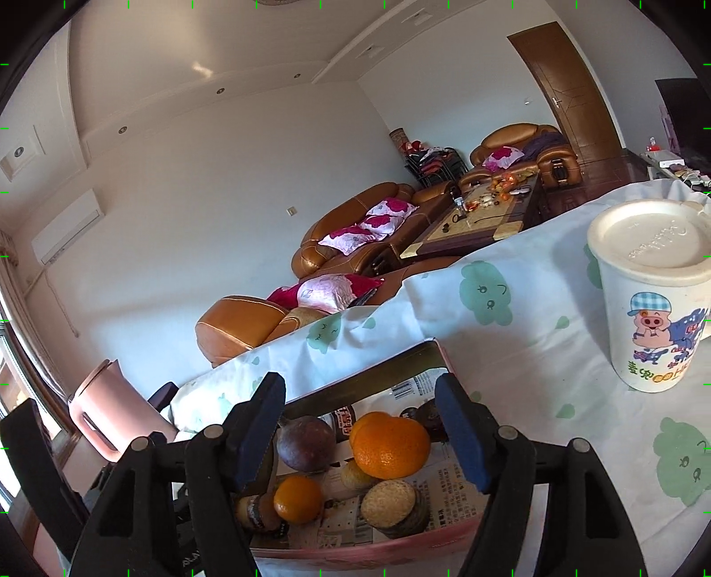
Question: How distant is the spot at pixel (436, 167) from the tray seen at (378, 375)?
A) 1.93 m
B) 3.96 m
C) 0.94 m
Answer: B) 3.96 m

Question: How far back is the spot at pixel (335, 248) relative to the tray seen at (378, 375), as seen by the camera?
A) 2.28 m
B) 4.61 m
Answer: A) 2.28 m

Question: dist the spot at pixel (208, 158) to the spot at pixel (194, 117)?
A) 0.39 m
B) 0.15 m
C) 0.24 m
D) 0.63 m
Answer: D) 0.63 m

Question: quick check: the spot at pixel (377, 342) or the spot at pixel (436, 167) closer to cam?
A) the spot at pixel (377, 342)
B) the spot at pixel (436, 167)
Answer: A) the spot at pixel (377, 342)

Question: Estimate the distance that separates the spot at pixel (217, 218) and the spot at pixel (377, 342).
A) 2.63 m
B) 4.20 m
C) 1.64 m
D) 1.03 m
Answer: A) 2.63 m

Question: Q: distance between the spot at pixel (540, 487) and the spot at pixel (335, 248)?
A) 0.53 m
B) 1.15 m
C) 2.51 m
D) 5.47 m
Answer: C) 2.51 m

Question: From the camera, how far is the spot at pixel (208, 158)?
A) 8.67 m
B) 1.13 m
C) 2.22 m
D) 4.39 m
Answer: C) 2.22 m

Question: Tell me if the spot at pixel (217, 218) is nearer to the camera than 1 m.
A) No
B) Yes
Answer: A) No

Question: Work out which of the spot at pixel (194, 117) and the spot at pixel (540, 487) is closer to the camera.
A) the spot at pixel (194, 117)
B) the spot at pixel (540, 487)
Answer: B) the spot at pixel (540, 487)

